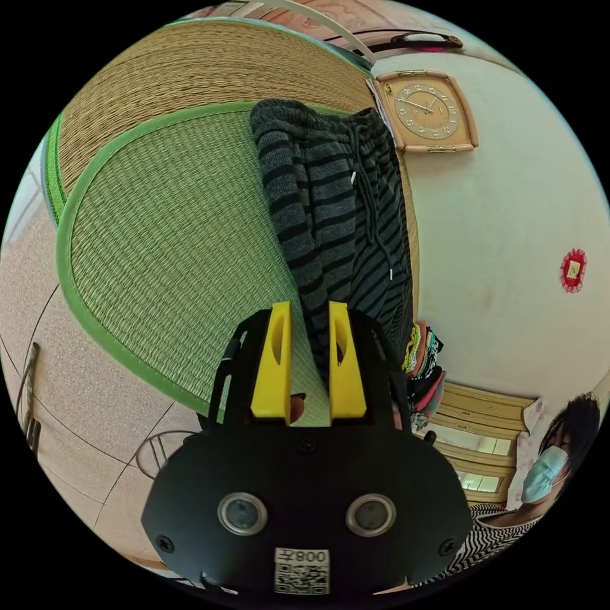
Query: Guess how far point 217,194 is from the lens. Answer in meters. Digits only.
Result: 0.147
Query: Report the point-to-point distance between point 222,260 and point 221,225. Answer in meters. Digits only.
Result: 0.037
Query: How far into the scene is point 221,225, counting from the camera? Answer in meters. Digits only.
Result: 0.160
Query: What's the distance between point 217,194 and point 174,335? Answer in meters. Digits only.
Result: 0.149
Query: Find the depth of point 154,288. Answer in meters. Digits only.
Result: 0.122
Query: Of the two, point 174,335 and point 412,167, which is closest to the camera?
Result: point 174,335
Query: Find the depth of point 210,305. Answer in meters. Digits only.
Result: 0.168
